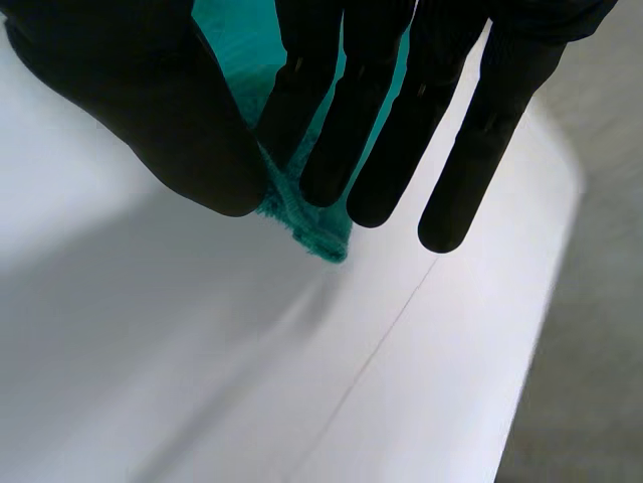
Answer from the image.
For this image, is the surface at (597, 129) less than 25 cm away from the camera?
No.
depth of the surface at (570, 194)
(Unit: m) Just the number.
0.581
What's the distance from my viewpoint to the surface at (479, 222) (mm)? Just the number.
396
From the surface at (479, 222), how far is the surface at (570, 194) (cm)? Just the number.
28.4
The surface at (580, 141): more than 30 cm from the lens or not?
Yes.
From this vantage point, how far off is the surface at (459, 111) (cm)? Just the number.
44.3
